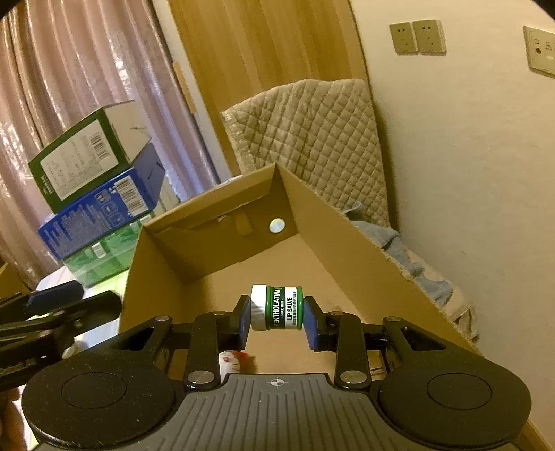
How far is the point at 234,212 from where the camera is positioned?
364 mm

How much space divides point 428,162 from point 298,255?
0.525 meters

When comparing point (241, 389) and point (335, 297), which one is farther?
point (335, 297)

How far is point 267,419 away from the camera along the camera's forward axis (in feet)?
0.145

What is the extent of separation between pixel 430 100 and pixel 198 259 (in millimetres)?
650

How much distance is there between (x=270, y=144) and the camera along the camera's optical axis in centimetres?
61.9

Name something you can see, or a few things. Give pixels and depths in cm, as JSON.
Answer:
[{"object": "quilted beige cloth", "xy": [312, 132], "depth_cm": 63.8}, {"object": "blue carton", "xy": [104, 212], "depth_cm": 41.3}, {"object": "open cardboard box", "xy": [208, 222], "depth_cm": 35.8}, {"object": "dark green carton", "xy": [83, 153], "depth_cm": 34.4}, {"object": "bright green carton", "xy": [104, 257], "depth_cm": 45.8}, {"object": "small green lip salve jar", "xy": [276, 308], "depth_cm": 13.0}]

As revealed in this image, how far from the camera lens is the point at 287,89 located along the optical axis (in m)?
0.578

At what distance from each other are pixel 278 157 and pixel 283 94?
0.542 feet

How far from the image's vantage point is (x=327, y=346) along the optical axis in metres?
0.095

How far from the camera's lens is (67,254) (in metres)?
0.424

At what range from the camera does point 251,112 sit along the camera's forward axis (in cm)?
56.8

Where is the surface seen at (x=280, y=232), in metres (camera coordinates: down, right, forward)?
(-0.012, 0.006, 0.412)

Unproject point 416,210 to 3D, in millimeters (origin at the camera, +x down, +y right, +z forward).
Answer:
(-97, 465, 776)

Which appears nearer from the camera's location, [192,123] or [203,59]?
[203,59]

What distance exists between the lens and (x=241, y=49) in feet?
1.692

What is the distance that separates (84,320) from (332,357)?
0.234 meters

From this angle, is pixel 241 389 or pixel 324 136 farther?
pixel 324 136
